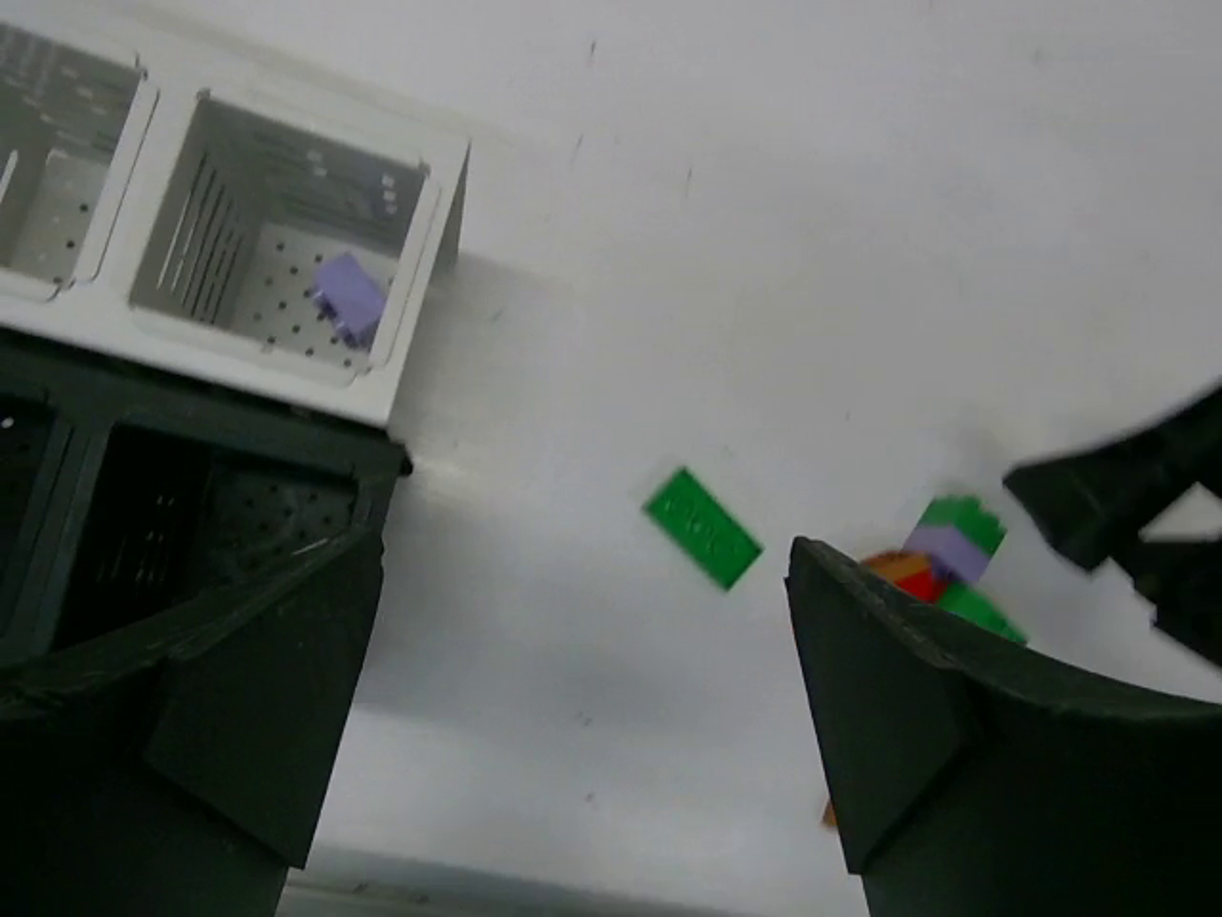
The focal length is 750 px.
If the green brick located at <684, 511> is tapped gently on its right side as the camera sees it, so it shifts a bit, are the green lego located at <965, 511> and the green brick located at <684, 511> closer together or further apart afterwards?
further apart

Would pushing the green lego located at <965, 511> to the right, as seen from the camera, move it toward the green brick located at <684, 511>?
no

